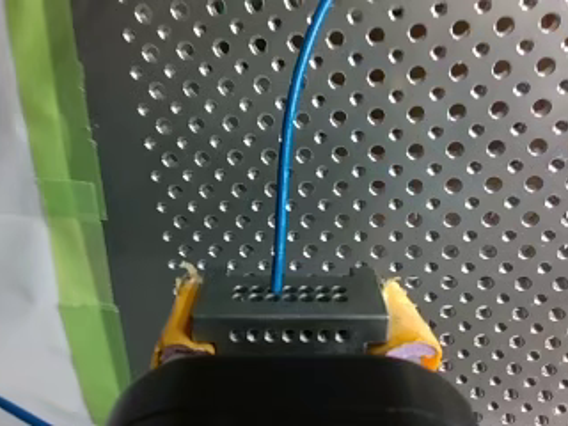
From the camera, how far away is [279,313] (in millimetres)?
108

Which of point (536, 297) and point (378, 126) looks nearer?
point (378, 126)

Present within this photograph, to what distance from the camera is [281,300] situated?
113 millimetres

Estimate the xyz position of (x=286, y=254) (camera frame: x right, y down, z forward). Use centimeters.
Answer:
(0.2, 2.5, 32.5)

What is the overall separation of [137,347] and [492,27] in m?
0.297

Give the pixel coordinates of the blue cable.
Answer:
(284, 178)

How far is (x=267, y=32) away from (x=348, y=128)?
6.5 centimetres

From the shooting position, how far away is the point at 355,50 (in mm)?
274

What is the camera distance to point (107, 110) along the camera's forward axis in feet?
1.018

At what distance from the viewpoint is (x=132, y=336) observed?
372 millimetres

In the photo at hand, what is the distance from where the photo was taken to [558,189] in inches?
11.12

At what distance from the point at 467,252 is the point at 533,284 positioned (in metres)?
0.042

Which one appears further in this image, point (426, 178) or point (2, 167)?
point (2, 167)

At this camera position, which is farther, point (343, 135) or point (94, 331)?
point (94, 331)

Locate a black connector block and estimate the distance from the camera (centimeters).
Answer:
(290, 300), 11.4 centimeters

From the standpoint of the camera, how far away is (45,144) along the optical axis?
0.326 metres

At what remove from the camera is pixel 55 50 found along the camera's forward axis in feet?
0.990

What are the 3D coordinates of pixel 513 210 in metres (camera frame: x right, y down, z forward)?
(0.124, -0.001, 0.290)
